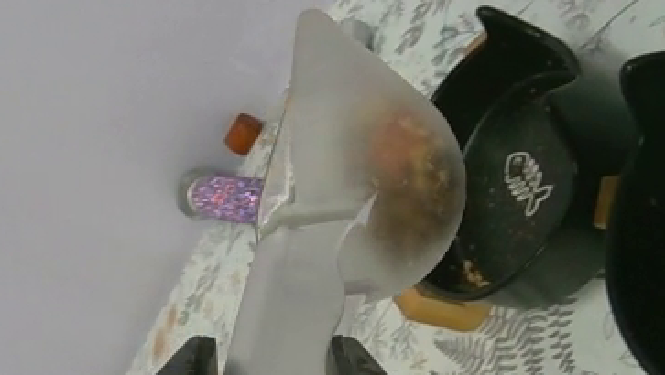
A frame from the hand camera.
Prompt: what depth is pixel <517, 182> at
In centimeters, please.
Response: Roughly 39.0 cm

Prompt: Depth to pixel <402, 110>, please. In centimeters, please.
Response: Roughly 18.4 cm

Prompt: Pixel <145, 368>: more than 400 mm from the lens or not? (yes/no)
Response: Yes

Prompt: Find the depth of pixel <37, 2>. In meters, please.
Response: Roughly 0.649 m

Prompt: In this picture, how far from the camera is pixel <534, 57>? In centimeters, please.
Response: Roughly 38.5 cm

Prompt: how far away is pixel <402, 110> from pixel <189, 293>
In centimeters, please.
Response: Roughly 66.1 cm

